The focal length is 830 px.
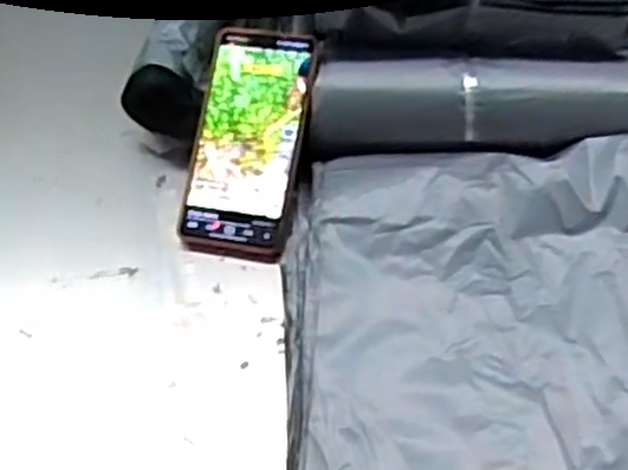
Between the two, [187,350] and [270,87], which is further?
[270,87]

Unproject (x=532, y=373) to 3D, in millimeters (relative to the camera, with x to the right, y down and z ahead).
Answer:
(129, 82, 496)

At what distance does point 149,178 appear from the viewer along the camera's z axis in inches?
25.48

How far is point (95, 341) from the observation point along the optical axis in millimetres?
558

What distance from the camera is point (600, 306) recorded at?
51.8 centimetres

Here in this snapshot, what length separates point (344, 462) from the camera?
0.46 meters

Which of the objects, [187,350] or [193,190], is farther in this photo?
[193,190]

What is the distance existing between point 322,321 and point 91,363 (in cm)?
15.8

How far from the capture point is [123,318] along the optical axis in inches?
22.37

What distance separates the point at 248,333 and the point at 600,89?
11.64 inches

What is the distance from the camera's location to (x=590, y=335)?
0.51 m

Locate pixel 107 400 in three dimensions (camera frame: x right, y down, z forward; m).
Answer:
(-0.133, 0.107, 0.526)

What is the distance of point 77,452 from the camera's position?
50.6 centimetres

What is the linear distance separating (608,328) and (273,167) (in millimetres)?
249

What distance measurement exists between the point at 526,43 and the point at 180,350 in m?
0.33

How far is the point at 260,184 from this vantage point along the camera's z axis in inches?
23.51

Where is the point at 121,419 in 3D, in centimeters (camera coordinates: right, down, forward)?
(-12.2, 11.7, 51.9)

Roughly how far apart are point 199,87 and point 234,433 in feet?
0.87

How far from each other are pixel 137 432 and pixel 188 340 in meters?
0.07

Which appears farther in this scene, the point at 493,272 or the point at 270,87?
the point at 270,87

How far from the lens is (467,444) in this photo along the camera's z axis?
47.3 cm
